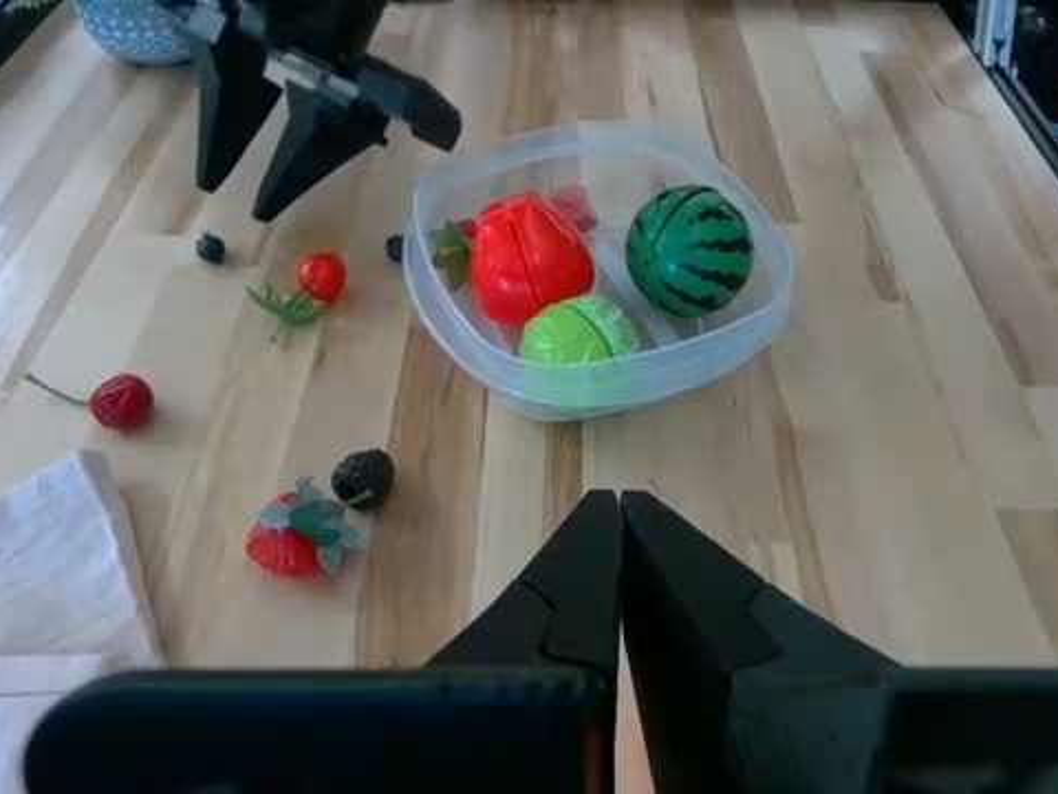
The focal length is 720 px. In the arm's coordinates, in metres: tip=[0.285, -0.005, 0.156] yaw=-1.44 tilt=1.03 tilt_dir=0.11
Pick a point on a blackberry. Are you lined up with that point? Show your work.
Blackberry: pixel (362, 475)
Spot straight below the gripper: (582, 777)
Gap right in the image ≈ -0.091 m
Gap up in the image ≈ 0.108 m
Image right, in the arm's axes = (cos(yaw), sin(yaw)) = (cos(-1.44), sin(-1.44)) = (0.130, -0.991)
Image up, in the arm's axes = (-sin(yaw), cos(yaw)) = (0.991, 0.130)
Move = gap right · image right + gap up · image up = -0.091 · (0.130, -0.991) + 0.108 · (0.991, 0.130) = (0.095, 0.104) m
Goal = tip + move = (0.285, -0.005) + (0.095, 0.104) = (0.380, 0.099) m
Length of the move = √(0.095² + 0.104²) = 0.141 m
Lined up (within 0.02 m)? 0.141 ≥ 0.02, so no
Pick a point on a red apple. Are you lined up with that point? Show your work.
Red apple: pixel (527, 254)
Spot straight below the gripper: (582, 777)
Gap right in the image ≈ -0.025 m
Gap up in the image ≈ 0.205 m
Image right, in the arm's axes = (cos(yaw), sin(yaw)) = (cos(-1.44), sin(-1.44)) = (0.130, -0.991)
Image up, in the arm's axes = (-sin(yaw), cos(yaw)) = (0.991, 0.130)
Move = gap right · image right + gap up · image up = -0.025 · (0.130, -0.991) + 0.205 · (0.991, 0.130) = (0.200, 0.051) m
Goal = tip + move = (0.285, -0.005) + (0.200, 0.051) = (0.485, 0.046) m
Length of the move = √(0.200² + 0.051²) = 0.206 m
Lined up (within 0.02 m)? 0.206 ≥ 0.02, so no
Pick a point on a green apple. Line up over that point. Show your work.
Green apple: pixel (578, 336)
Spot straight below the gripper: (582, 777)
Gap right in the image ≈ -0.002 m
Gap up in the image ≈ 0.158 m
Image right, in the arm's axes = (cos(yaw), sin(yaw)) = (cos(-1.44), sin(-1.44)) = (0.130, -0.991)
Image up, in the arm's axes = (-sin(yaw), cos(yaw)) = (0.991, 0.130)
Move = gap right · image right + gap up · image up = -0.002 · (0.130, -0.991) + 0.158 · (0.991, 0.130) = (0.156, 0.023) m
Goal = tip + move = (0.285, -0.005) + (0.156, 0.023) = (0.441, 0.018) m
Length of the move = √(0.156² + 0.023²) = 0.158 m
Lined up before moving (within 0.02 m)? 0.158 ≥ 0.02, so no
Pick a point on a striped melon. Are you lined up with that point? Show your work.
Striped melon: pixel (691, 248)
Spot straight below the gripper: (582, 777)
Gap right in the image ≈ 0.048 m
Gap up in the image ≈ 0.201 m
Image right, in the arm's axes = (cos(yaw), sin(yaw)) = (cos(-1.44), sin(-1.44)) = (0.130, -0.991)
Image up, in the arm's axes = (-sin(yaw), cos(yaw)) = (0.991, 0.130)
Move = gap right · image right + gap up · image up = 0.048 · (0.130, -0.991) + 0.201 · (0.991, 0.130) = (0.205, -0.021) m
Goal = tip + move = (0.285, -0.005) + (0.205, -0.021) = (0.490, -0.026) m
Length of the move = √(0.205² + (-0.021)²) = 0.206 m
Lined up (within 0.02 m)? 0.206 ≥ 0.02, so no
